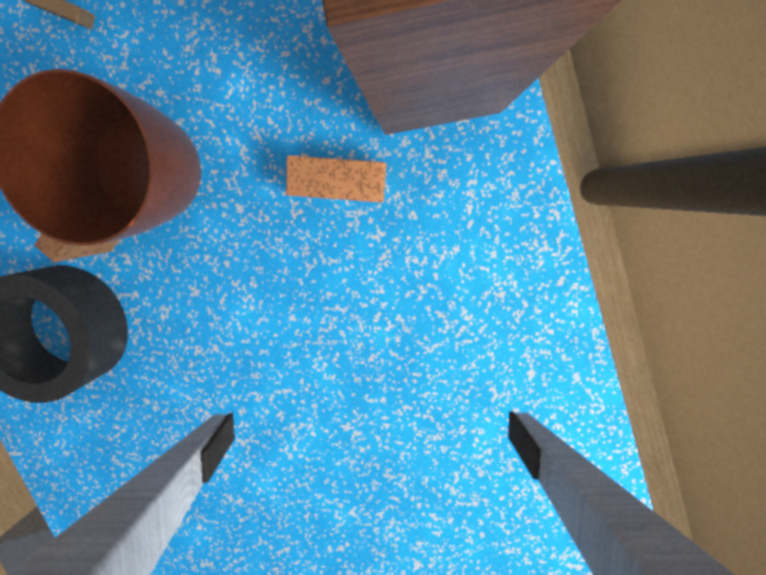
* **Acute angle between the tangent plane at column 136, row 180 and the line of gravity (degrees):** 90°
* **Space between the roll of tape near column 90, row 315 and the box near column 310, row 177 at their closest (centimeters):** 19.1 cm
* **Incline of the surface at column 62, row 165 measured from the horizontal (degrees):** 81°
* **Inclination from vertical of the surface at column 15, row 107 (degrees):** 1°
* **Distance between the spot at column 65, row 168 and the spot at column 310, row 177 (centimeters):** 19.3 cm
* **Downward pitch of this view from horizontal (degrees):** 77°
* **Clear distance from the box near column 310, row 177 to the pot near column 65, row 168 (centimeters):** 7.4 cm
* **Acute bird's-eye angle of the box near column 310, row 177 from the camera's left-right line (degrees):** 4°
